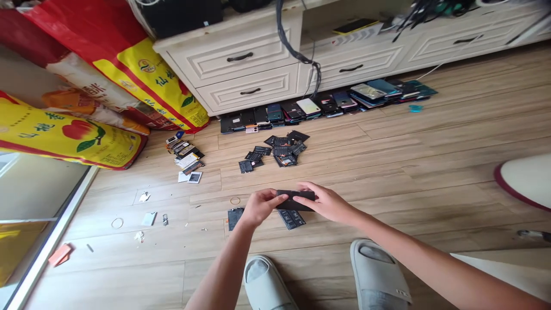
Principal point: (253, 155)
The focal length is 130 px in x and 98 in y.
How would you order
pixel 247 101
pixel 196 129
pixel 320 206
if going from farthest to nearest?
1. pixel 196 129
2. pixel 247 101
3. pixel 320 206

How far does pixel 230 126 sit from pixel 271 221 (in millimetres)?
650

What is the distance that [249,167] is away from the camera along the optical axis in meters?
0.653

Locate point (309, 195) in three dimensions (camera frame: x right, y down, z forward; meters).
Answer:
(0.140, 0.135, 0.337)

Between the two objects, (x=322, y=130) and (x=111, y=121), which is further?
(x=111, y=121)

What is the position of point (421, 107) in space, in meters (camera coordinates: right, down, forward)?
(0.820, -0.308, 0.649)

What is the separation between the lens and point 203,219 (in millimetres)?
575

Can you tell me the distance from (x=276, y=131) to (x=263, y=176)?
33.9cm

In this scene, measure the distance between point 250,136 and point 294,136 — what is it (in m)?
0.242

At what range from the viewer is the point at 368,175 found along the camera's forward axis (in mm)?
542

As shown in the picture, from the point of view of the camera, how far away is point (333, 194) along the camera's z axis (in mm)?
312

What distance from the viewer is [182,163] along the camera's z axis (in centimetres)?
73.7

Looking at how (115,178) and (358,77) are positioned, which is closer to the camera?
(358,77)

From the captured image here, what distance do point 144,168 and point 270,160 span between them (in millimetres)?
783

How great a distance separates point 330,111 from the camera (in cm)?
69.6

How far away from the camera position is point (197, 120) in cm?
81.8

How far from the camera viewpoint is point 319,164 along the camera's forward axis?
0.604 m

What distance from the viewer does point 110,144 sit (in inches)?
27.73

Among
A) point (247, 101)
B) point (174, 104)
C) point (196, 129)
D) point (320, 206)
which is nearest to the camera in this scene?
point (320, 206)

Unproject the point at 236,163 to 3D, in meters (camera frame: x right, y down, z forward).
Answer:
(-0.087, 0.058, 0.683)

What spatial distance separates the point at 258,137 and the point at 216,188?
418mm

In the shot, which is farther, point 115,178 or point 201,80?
point 115,178

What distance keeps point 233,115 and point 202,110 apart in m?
0.183
